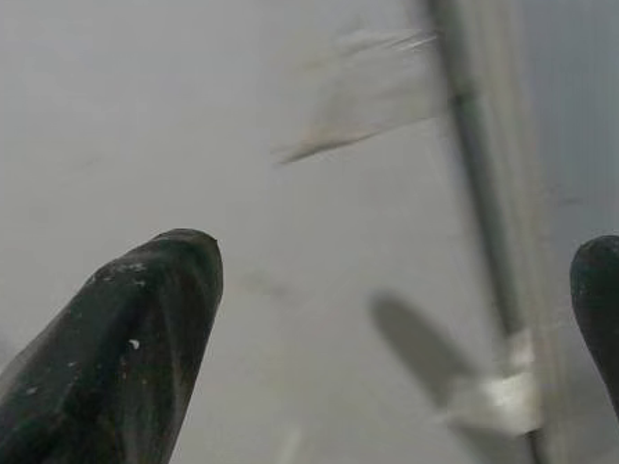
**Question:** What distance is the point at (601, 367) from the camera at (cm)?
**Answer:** approx. 9.1 cm

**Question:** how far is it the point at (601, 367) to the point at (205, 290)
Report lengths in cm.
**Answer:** approx. 6.8 cm

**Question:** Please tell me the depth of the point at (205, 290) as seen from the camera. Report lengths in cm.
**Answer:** approx. 9.7 cm

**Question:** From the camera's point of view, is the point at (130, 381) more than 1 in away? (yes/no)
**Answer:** yes

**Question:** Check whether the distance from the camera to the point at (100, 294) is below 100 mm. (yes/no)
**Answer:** yes

